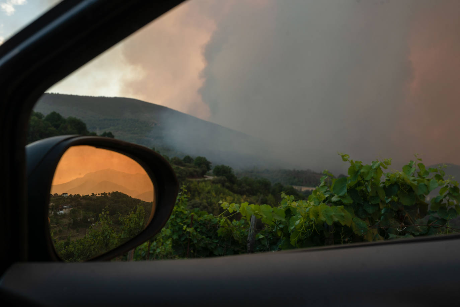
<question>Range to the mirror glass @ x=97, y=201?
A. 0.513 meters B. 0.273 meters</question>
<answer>A.</answer>
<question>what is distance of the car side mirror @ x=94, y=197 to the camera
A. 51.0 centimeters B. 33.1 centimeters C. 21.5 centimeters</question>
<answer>A.</answer>
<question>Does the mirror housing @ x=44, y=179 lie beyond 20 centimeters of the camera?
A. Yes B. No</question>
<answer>A.</answer>
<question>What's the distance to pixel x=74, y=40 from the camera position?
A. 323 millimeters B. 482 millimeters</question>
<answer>A.</answer>
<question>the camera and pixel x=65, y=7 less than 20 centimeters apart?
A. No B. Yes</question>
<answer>A.</answer>
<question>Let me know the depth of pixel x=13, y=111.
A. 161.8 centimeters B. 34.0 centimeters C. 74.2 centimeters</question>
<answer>B.</answer>
